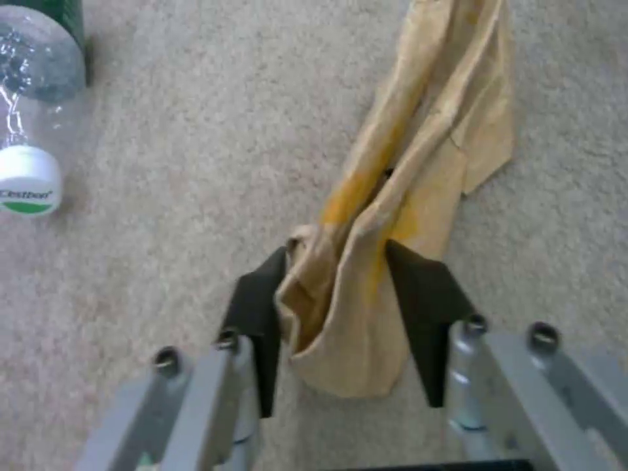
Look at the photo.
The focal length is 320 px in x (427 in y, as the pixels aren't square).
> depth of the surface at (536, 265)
16.2 cm.
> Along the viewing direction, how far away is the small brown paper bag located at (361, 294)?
11.9 cm.
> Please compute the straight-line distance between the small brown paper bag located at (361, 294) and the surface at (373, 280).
0.7 cm.
